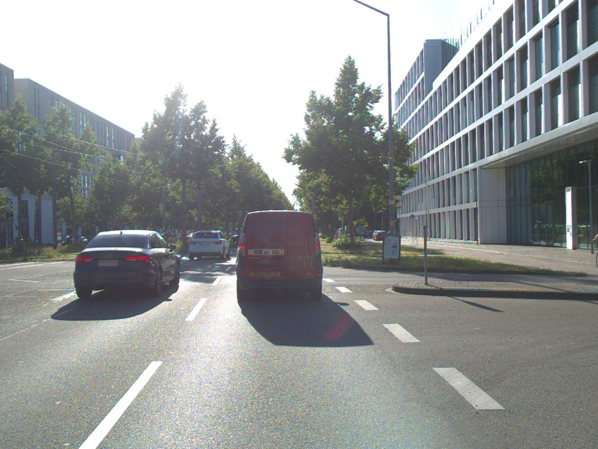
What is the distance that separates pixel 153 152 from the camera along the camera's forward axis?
3913cm

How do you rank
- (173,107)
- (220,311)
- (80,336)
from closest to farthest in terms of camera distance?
1. (80,336)
2. (220,311)
3. (173,107)

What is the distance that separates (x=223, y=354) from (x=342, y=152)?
103 feet

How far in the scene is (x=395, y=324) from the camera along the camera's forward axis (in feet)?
30.8

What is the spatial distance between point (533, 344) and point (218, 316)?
505 cm

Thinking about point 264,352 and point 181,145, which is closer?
point 264,352

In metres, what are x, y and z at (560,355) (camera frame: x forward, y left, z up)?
(7.19, -3.05, -1.46)

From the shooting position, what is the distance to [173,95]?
41.2 metres

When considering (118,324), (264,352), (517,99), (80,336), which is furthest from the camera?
(517,99)

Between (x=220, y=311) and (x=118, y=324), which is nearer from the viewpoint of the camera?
(x=118, y=324)

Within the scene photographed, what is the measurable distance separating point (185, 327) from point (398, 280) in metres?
9.05

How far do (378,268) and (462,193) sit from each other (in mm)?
41664

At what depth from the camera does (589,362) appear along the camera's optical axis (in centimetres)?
691

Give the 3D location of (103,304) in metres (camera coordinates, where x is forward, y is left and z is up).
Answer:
(12.24, 3.89, -1.51)

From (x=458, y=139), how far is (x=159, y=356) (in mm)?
59167

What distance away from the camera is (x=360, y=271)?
21288 millimetres

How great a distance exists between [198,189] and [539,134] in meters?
23.2

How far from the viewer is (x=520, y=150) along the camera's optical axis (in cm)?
4388

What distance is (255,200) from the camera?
72.3m

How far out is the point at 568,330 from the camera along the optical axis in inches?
346

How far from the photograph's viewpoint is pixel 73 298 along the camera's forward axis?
41.2 feet

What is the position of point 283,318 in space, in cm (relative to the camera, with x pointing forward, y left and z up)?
(1023, 25, -149)

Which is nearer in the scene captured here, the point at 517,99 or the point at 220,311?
the point at 220,311
